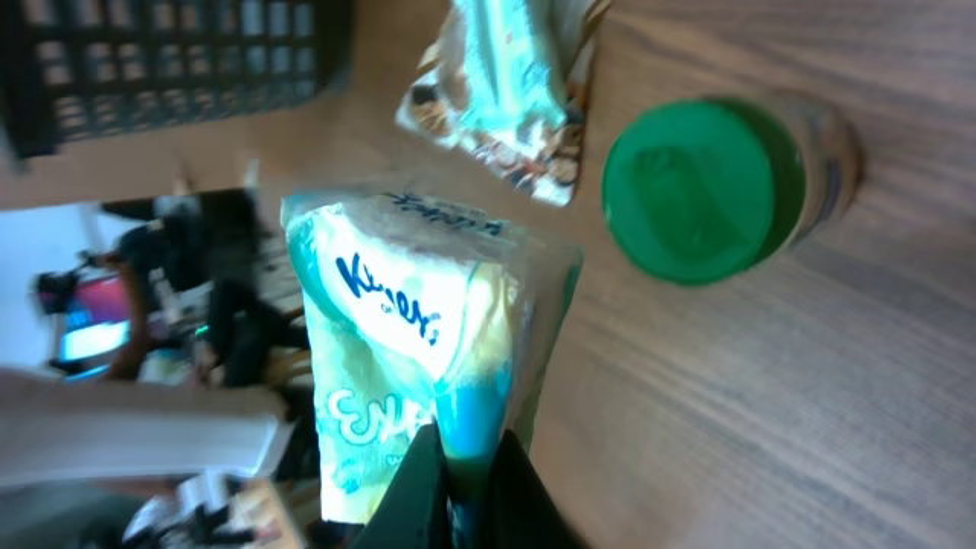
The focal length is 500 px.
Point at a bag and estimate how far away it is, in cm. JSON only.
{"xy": [438, 287], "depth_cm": 8.8}
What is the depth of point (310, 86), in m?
0.482
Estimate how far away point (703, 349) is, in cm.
26.9
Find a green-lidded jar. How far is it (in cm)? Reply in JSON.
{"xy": [729, 173], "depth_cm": 15.5}
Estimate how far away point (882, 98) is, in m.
0.187
